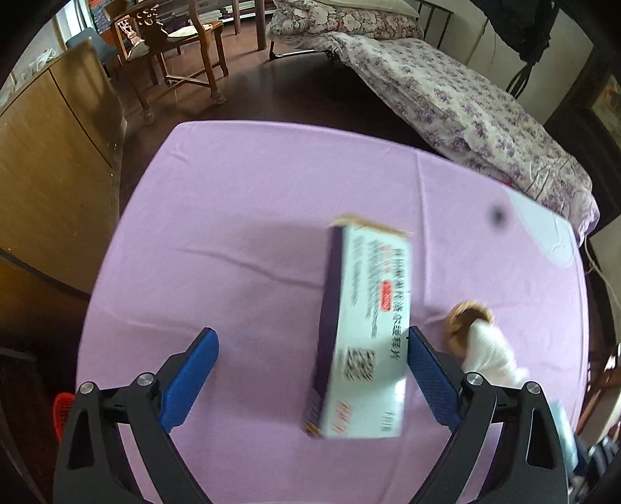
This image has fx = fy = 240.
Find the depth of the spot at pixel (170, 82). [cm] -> 100.4
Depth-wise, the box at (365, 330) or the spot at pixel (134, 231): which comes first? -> box at (365, 330)
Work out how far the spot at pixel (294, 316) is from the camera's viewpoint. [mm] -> 123
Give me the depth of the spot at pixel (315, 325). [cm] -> 12.2
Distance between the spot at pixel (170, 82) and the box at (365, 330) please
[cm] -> 177.2
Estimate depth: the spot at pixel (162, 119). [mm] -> 911
